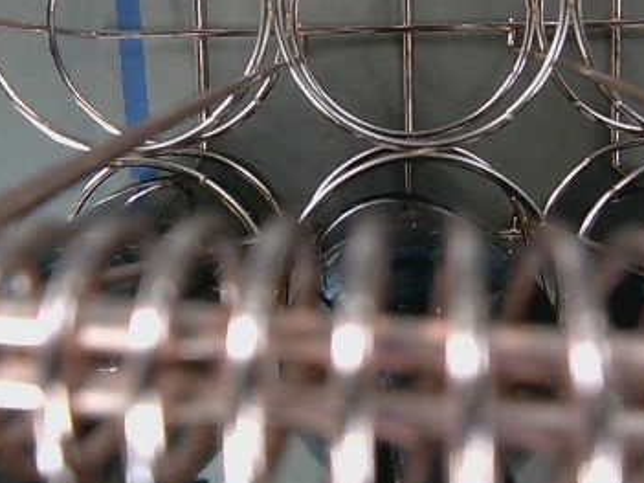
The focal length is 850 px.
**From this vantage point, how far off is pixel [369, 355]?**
Looks like 0.118 m.

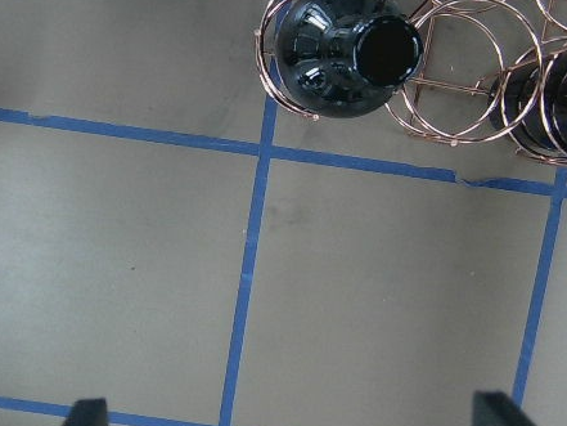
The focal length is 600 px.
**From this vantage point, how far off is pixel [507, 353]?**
Looks like 0.512 m.

